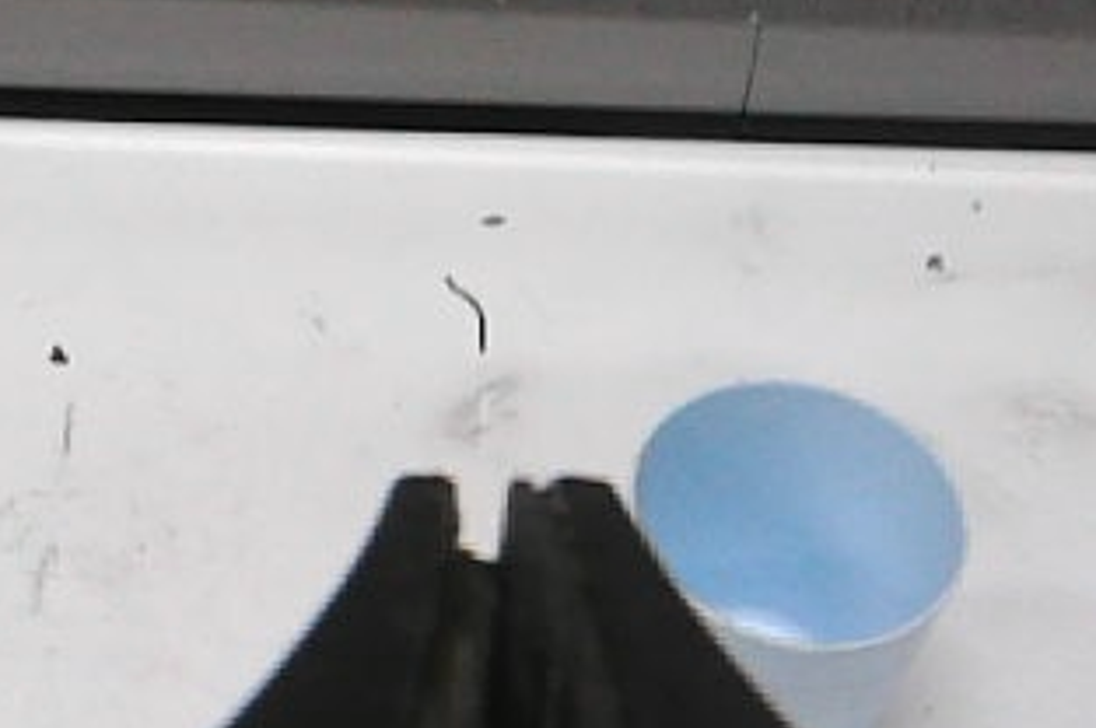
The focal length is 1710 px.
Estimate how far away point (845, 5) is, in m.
0.572
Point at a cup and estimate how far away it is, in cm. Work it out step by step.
Location: (803, 519)
Opposite edges: (680, 409), (918, 646)
Size in the image = √((918 − 680)² + (646 − 409)²) = 336 px
True size ≈ 7.9 cm
Distance from the camera = focal length × true size / size in the image = 1710 × 7.9 / 336 = 40.2 cm
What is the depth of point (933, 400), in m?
0.523
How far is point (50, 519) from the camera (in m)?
0.471
